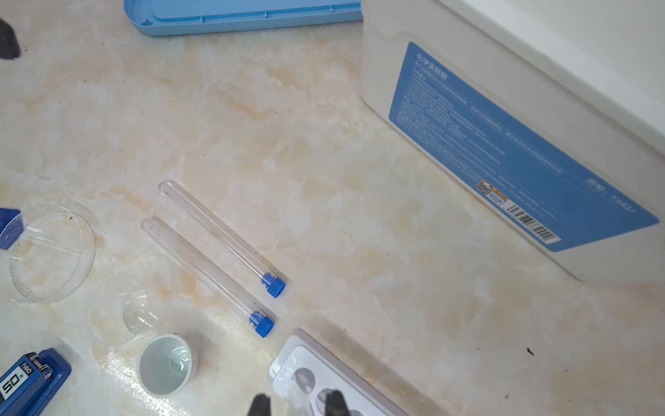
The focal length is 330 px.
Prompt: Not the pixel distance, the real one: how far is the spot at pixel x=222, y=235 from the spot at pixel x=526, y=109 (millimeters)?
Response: 256

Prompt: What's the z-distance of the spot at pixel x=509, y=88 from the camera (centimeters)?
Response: 21.2

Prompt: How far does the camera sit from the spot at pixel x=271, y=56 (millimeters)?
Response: 377

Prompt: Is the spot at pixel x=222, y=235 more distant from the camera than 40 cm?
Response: no

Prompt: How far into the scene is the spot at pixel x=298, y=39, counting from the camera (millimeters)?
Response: 386

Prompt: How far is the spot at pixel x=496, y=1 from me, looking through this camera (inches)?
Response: 7.1

